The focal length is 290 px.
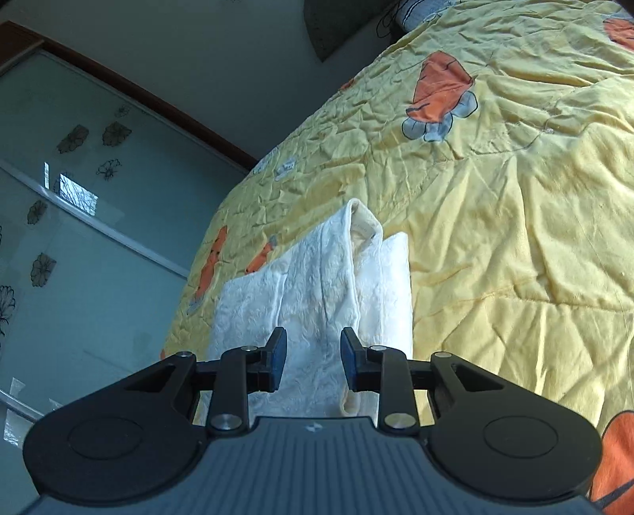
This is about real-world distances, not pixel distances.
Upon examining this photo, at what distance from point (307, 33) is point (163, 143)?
873mm

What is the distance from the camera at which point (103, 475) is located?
0.032m

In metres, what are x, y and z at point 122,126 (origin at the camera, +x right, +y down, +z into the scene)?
(-0.958, -0.699, 1.131)

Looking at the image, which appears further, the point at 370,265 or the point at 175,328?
the point at 175,328

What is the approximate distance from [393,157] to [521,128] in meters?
0.141

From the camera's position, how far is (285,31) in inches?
38.20

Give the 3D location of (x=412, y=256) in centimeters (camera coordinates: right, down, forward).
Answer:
(7.2, -0.7, 21.2)

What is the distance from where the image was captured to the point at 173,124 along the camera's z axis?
4.441 ft

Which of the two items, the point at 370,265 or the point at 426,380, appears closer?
the point at 426,380

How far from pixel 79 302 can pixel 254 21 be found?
4.288ft

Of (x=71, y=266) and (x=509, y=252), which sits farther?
(x=71, y=266)

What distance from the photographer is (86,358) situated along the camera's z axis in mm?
729

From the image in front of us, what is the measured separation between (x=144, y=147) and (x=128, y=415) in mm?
1517

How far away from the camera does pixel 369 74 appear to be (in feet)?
1.555

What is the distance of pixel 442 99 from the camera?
0.867 ft

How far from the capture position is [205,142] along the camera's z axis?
4.770ft

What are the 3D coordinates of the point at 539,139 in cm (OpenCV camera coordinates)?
(16.1, -9.1, 15.2)

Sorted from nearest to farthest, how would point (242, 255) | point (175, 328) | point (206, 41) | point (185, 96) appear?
point (242, 255) < point (175, 328) < point (206, 41) < point (185, 96)

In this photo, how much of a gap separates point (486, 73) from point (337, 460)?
0.342 meters

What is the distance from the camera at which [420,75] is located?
1.073ft

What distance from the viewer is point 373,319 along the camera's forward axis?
0.600ft

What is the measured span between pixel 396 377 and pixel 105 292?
3.583ft

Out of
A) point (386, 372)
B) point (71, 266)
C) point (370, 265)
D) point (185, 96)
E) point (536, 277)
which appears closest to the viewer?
point (386, 372)
